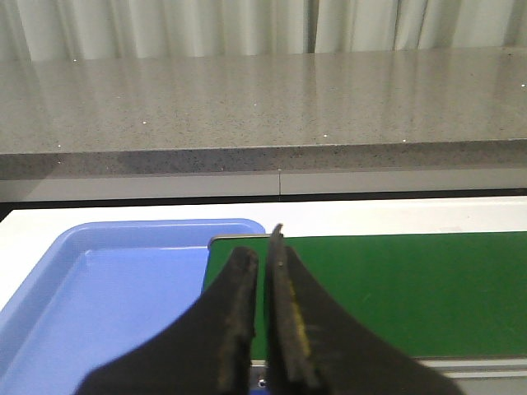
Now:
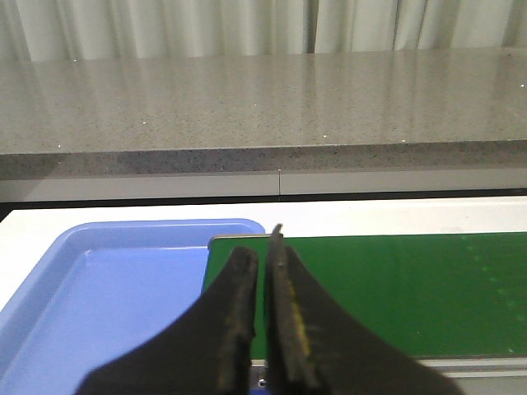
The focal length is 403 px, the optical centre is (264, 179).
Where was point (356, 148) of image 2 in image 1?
[357, 148]
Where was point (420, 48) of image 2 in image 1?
[420, 48]
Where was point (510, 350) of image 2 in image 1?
[511, 350]
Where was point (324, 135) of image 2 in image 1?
[325, 135]
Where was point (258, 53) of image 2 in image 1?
[259, 52]
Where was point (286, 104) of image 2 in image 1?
[286, 103]
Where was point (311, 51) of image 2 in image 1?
[312, 51]
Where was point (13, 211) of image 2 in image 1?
[13, 211]
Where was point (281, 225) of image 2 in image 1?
[281, 225]
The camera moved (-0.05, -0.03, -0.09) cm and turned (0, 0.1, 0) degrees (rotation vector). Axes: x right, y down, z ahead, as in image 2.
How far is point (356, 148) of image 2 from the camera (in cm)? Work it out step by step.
In image 1: (357, 148)
Lens distortion: small
With the camera's turn undone = (357, 148) rotated by (0, -0.1, 0) degrees = (356, 148)
Disparity in x = 356 - 356 = 0 px, too small to triangulate
Depth ≈ 58.1 cm
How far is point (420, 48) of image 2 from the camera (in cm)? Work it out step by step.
In image 1: (420, 48)
Lens distortion: small
With the camera's turn undone = (420, 48) rotated by (0, -0.1, 0) degrees = (419, 48)
Disparity in x = 419 - 420 = -1 px, too small to triangulate
Depth ≈ 110.9 cm
